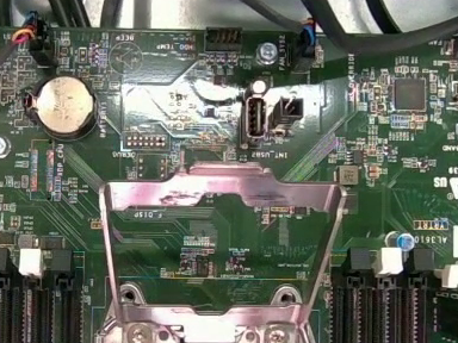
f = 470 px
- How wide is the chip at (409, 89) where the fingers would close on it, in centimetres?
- 1.1 cm
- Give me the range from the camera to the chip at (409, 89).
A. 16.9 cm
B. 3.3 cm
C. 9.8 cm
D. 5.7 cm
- A
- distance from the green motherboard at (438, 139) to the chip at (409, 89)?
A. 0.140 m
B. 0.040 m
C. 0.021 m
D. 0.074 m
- C
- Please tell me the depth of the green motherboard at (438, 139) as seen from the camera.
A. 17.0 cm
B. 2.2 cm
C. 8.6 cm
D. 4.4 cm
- A
